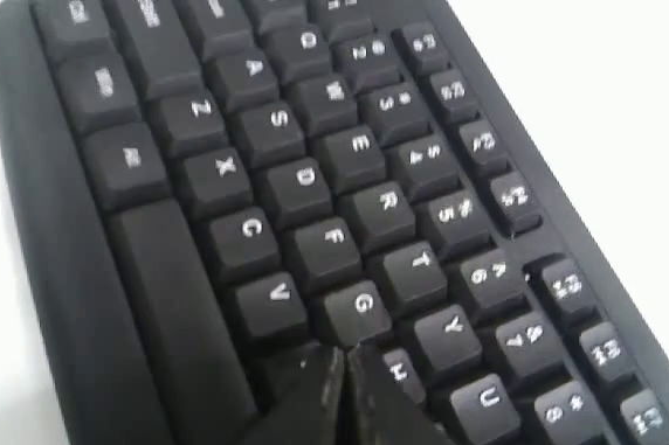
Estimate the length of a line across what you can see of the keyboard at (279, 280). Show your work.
Physical size ~ 15.4 cm
Edge pixels: (30, 280), (618, 280)
Size in the image = 618 - 30 = 588 px
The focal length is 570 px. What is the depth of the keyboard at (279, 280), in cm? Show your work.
Depth = focal length * physical size / size in the image = 570 * 15.4 / 588 = 14.9 cm
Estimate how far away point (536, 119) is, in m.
0.203
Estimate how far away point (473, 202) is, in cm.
16.1
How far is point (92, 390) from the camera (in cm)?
13.0
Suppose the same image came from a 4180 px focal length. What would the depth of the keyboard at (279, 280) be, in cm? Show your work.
Depth = focal length * physical size / size in the image = 4180 * 15.4 / 588 = 109.5 cm
